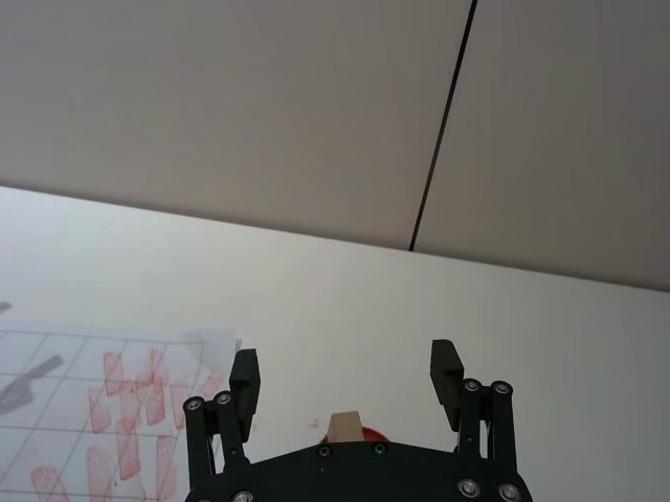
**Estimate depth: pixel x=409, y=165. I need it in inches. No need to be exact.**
The depth is 17 in.

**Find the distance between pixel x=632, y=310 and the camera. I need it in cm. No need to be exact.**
Pixel x=632, y=310 sits about 42 cm away.

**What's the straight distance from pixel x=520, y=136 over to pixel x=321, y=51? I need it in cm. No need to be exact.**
I get 21 cm.

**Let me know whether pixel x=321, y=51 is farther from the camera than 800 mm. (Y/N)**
N.

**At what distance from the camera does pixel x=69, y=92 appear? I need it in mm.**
The depth is 430 mm.

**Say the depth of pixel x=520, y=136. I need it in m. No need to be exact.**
Maybe 0.40 m.

